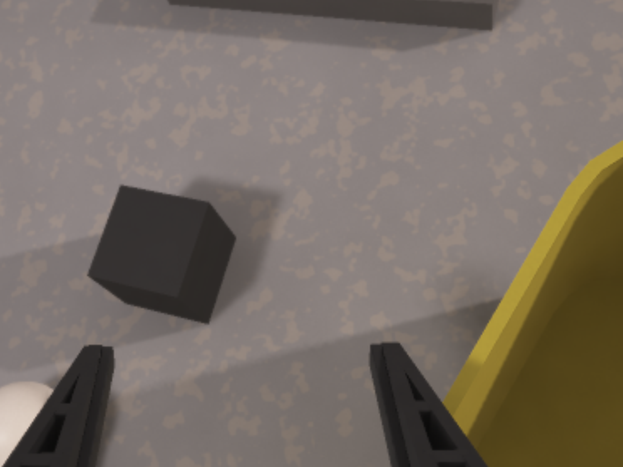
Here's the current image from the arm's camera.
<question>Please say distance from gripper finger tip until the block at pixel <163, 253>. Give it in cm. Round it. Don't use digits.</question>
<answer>Nine centimetres</answer>
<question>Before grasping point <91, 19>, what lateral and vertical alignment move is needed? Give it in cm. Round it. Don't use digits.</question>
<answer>Left by six centimetres / up by one centimetre</answer>
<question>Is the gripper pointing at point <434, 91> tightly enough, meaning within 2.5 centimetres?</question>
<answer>No</answer>
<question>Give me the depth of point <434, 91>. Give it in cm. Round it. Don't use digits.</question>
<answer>Twenty-seven centimetres</answer>
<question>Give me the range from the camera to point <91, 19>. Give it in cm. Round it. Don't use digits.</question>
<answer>Thirty-two centimetres</answer>
